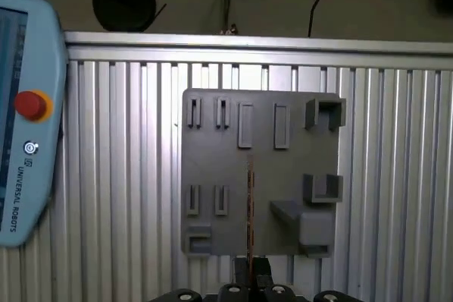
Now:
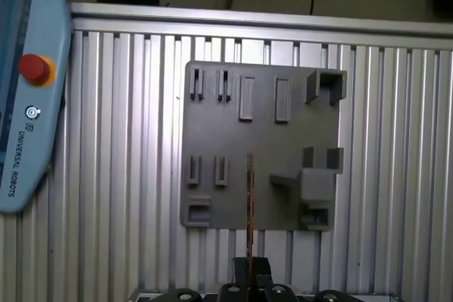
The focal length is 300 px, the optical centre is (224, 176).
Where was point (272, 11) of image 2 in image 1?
[271, 9]
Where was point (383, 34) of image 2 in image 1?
[383, 54]
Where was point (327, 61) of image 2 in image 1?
[326, 83]
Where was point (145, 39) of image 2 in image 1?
[141, 66]
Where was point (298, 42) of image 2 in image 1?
[297, 66]
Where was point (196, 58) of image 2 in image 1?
[193, 85]
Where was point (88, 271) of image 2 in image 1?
[91, 299]
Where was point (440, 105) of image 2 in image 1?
[441, 126]
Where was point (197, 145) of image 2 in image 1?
[196, 175]
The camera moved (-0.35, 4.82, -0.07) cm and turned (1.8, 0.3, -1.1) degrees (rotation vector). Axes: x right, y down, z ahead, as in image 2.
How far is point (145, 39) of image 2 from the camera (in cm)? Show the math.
Same point in image 1: (141, 66)
Lens distortion: small
Corrected for the turn = (141, 66) rotated by (-1.8, -0.3, 1.1) degrees = (142, 75)
Shift in y = 75 - 39 = 36 px
Pixels from centre = 75 - 176 = -101 px
Depth = (focal length · move down - pixels from centre · move ahead) / shift = (300 · 4.82 - (-101) · (-0.07)) / 36 = (1446 - 7.07) / 36 = 1438.93 / 36 = 40.0 cm
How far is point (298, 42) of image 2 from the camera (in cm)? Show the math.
Same point in image 1: (297, 66)
Lens distortion: small
Corrected for the turn = (297, 66) rotated by (-1.8, -0.3, 1.1) degrees = (297, 78)
Shift in y = 78 - 42 = 36 px
Pixels from centre = 78 - 176 = -98 px
Depth = (focal length · move down - pixels from centre · move ahead) / shift = (300 · 4.82 - (-98) · (-0.07)) / 36 = (1446 - 6.86) / 36 = 1439.14 / 36 = 40.0 cm
